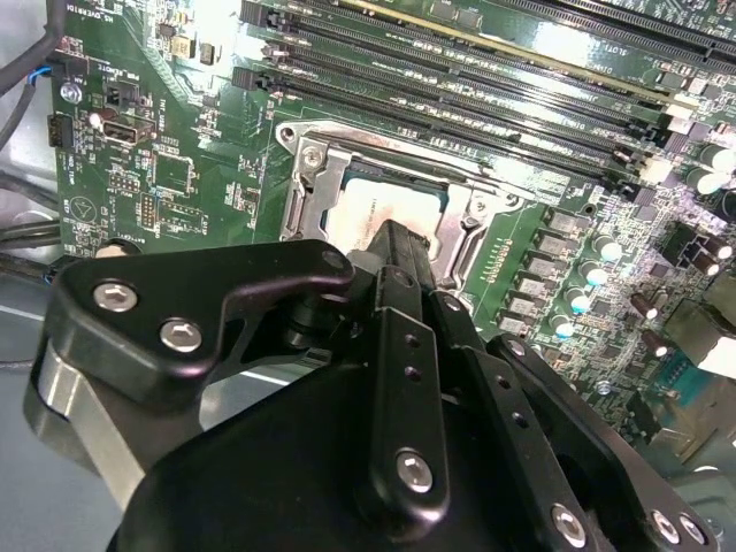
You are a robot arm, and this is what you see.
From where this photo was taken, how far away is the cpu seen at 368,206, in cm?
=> 18.8
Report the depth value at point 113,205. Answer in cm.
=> 20.6
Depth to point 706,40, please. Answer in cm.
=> 15.0
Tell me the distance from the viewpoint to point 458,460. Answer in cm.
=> 8.0
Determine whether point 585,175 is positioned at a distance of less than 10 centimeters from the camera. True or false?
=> False
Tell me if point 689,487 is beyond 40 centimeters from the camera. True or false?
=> False
